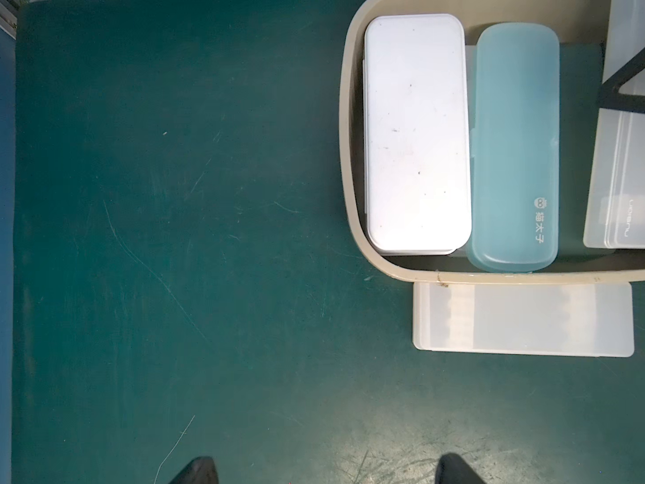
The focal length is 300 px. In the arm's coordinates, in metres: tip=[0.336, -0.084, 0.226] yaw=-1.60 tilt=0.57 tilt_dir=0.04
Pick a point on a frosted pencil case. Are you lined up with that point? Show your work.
Frosted pencil case: pixel (638, 185)
Spot straight below the gripper: (338, 352)
Offset right in the image ≈ 0.256 m
Offset up in the image ≈ 0.139 m
Image right, in the arm's axes = (cos(yaw), sin(yaw)) = (cos(-1.60), sin(-1.60)) = (-0.029, -1.000)
Image up, in the arm's axes = (-sin(yaw), cos(yaw)) = (1.000, -0.029)
Move = offset right · image right + offset up · image up = 0.256 · (-0.029, -1.000) + 0.139 · (1.000, -0.029) = (0.132, -0.260) m
New position = tip + move = (0.336, -0.084) + (0.132, -0.260) = (0.468, -0.344) m
Length of the move = √(0.132² + (-0.260)²) = 0.292 m
Lined up (within 0.02 m)? 0.292 ≥ 0.02, so no
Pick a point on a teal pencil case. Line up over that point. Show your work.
Teal pencil case: pixel (515, 148)
Spot straight below the gripper: (338, 352)
Offset right in the image ≈ 0.160 m
Offset up in the image ≈ 0.175 m
Image right, in the arm's axes = (cos(yaw), sin(yaw)) = (cos(-1.60), sin(-1.60)) = (-0.029, -1.000)
Image up, in the arm's axes = (-sin(yaw), cos(yaw)) = (1.000, -0.029)
Move = offset right · image right + offset up · image up = 0.160 · (-0.029, -1.000) + 0.175 · (1.000, -0.029) = (0.170, -0.165) m
New position = tip + move = (0.336, -0.084) + (0.170, -0.165) = (0.506, -0.249) m
Length of the move = √(0.170² + (-0.165)²) = 0.237 m
Already lined up (within 0.02 m)? 0.237 ≥ 0.02, so no
